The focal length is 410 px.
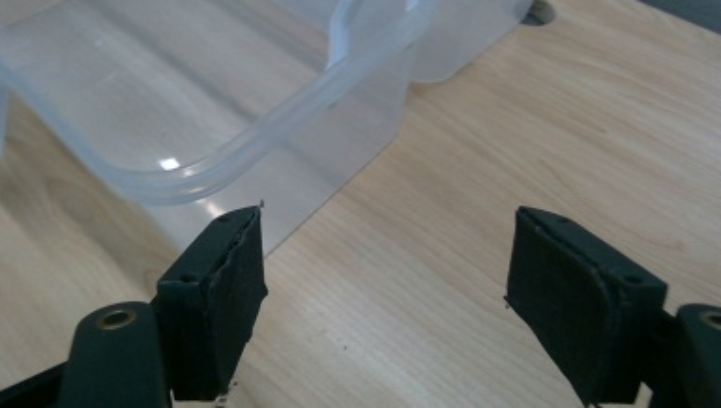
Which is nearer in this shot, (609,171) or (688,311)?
(688,311)

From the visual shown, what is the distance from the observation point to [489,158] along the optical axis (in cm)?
28.0

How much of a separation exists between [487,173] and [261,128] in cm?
17.1

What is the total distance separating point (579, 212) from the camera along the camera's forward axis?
0.855ft

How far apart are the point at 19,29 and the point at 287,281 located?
314 millimetres

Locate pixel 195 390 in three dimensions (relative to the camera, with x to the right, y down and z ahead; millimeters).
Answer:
(-29, 33, 70)

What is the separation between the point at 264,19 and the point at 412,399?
0.31 metres

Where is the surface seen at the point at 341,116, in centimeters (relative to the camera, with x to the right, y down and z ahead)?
(-1.1, -5.1, 23.9)

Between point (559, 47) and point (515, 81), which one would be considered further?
point (559, 47)

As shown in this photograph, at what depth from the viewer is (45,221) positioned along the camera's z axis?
0.23 metres

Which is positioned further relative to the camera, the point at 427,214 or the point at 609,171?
the point at 609,171

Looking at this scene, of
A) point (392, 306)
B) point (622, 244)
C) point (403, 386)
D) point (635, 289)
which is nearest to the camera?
point (635, 289)

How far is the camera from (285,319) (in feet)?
0.70

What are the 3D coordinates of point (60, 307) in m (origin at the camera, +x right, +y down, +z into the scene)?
(-0.160, 0.055, 0.210)

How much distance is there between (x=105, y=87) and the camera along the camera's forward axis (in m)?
0.29

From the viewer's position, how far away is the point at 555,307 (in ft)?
0.27

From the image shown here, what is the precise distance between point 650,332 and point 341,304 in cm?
16.6

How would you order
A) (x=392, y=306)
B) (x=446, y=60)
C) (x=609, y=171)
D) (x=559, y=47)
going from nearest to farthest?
(x=392, y=306) → (x=609, y=171) → (x=446, y=60) → (x=559, y=47)

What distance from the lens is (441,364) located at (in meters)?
0.21

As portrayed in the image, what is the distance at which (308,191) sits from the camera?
0.25 m

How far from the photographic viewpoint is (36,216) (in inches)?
9.32

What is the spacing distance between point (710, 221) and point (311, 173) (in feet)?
0.84
